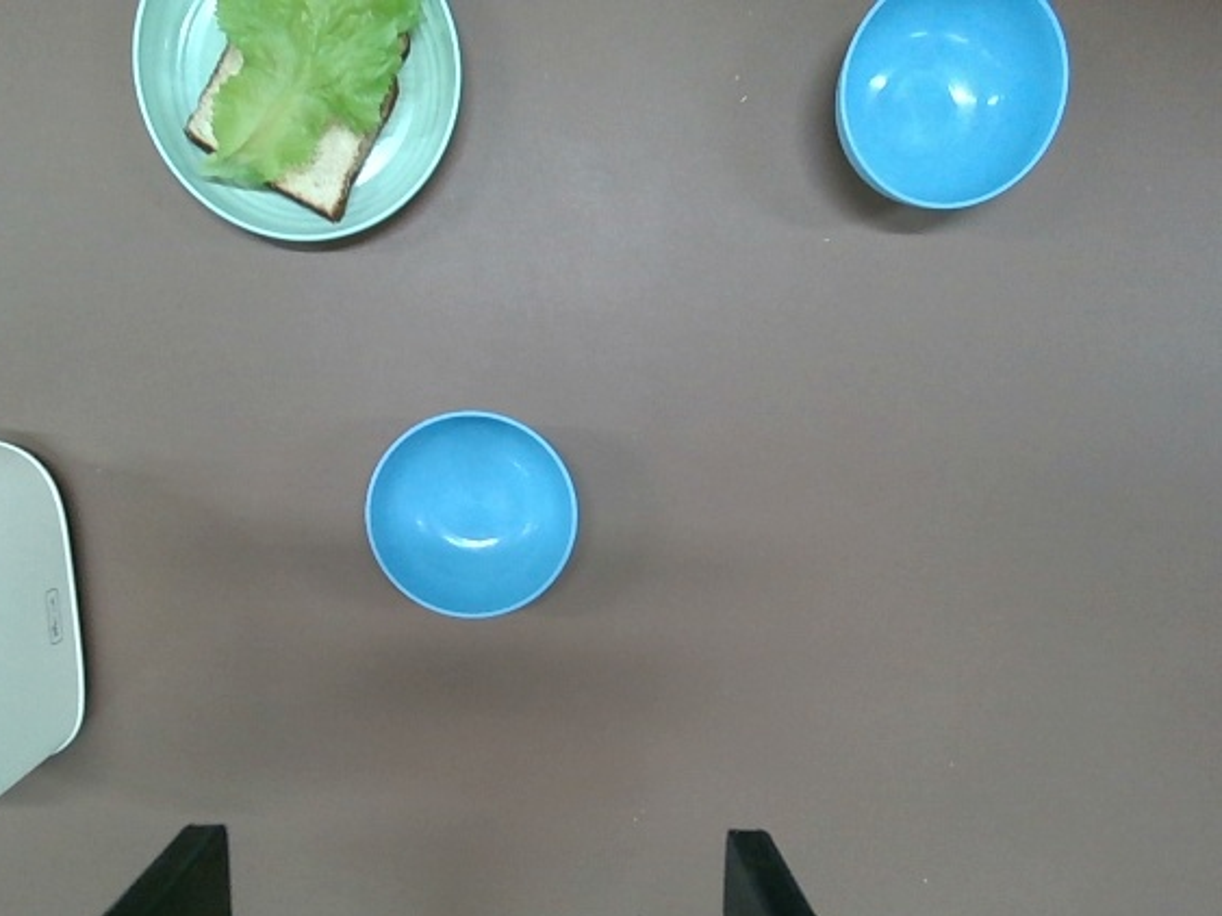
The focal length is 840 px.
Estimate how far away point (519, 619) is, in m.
0.609
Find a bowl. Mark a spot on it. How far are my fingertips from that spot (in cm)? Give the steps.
Where the fingertips would meet: at (481, 848), depth: about 16.4 cm
Bowl: at (953, 85), depth: about 52.6 cm
Forward = object depth - fingertip depth = 52.6 - 16.4 = 36.2 cm
Right of the fingertips: about 27.5 cm
Down from the fingertips: about -34.3 cm
Distance = sqrt(forward^2 + right^2 + down^2) = sqrt(36.2^2 + 27.5^2 + (-34.3)^2) = 56.9 cm
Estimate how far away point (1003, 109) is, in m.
0.519
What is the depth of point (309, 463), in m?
0.585
